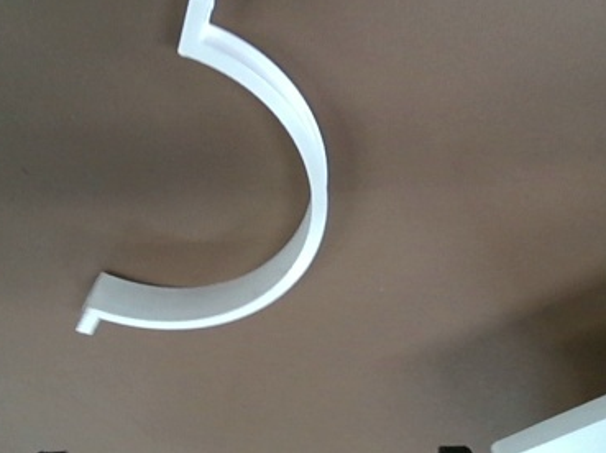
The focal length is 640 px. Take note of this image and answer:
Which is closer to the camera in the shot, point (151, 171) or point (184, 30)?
point (184, 30)

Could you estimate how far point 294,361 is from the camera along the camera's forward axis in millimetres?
374

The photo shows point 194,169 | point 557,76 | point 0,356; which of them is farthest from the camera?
point 0,356

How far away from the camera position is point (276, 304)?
1.144ft

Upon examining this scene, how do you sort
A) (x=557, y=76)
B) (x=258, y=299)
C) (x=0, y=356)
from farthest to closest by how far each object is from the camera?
(x=0, y=356) > (x=258, y=299) > (x=557, y=76)

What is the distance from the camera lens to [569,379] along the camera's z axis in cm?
37.8

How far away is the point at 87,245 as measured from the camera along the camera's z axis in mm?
328

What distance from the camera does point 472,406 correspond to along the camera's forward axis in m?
0.393

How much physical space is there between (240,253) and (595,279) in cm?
18.6

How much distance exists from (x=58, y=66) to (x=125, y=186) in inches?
2.50

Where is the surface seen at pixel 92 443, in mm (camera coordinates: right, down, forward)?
(-141, 145, 423)

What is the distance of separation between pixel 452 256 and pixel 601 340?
4.28 inches

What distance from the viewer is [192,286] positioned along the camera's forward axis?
342mm

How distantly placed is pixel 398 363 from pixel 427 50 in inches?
7.40

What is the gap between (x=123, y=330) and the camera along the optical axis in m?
0.363

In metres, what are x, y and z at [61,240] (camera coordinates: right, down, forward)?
(-0.124, 0.007, 0.326)

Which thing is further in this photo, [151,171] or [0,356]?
[0,356]

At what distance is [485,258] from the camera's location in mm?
327

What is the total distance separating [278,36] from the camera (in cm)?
26.3

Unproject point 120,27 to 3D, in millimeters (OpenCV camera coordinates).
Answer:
(-76, -83, 262)

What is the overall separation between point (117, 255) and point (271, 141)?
0.347 feet
